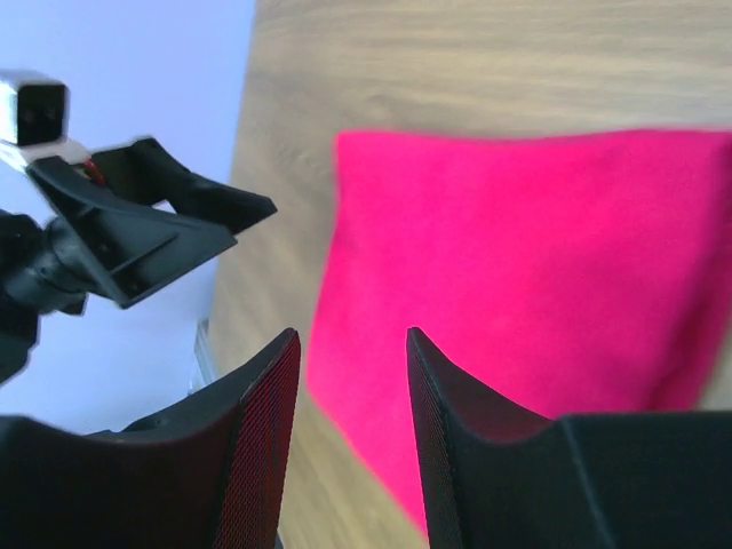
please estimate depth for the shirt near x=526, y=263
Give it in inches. 8.0 inches
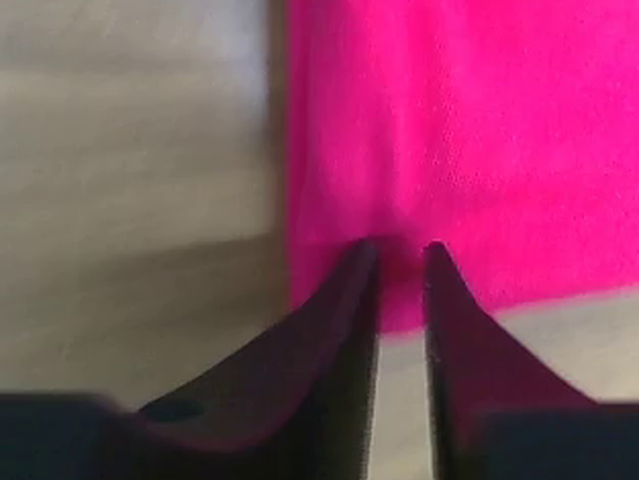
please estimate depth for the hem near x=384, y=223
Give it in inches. 6.1 inches
